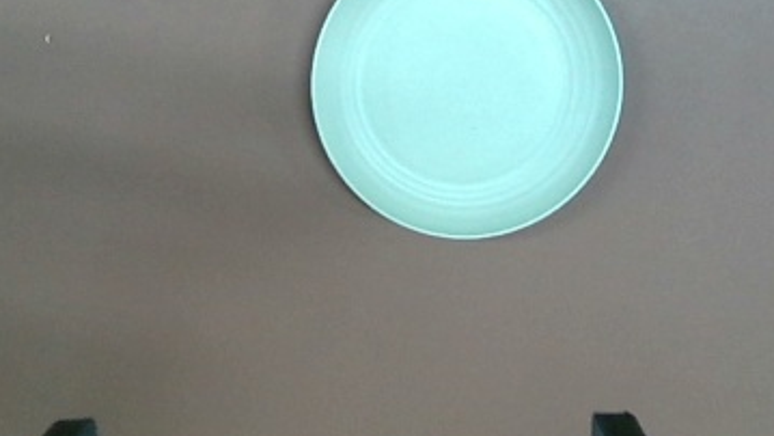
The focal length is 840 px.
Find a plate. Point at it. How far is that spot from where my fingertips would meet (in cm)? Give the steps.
Where the fingertips would meet: pixel (347, 430), depth ≈ 16.4 cm
Plate: pixel (466, 70), depth ≈ 61.6 cm
Ahead = object depth − fingertip depth = 61.6 − 16.4 = 45.2 cm
Right of the fingertips ≈ 5.8 cm
Down from the fingertips ≈ -10.1 cm
Distance = √(ahead² + right² + down²) = √(45.2² + 5.8² + (-10.1)²) = 46.7 cm
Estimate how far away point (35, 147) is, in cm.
64.0
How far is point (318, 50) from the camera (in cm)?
60.1
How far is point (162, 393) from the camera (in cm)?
66.8
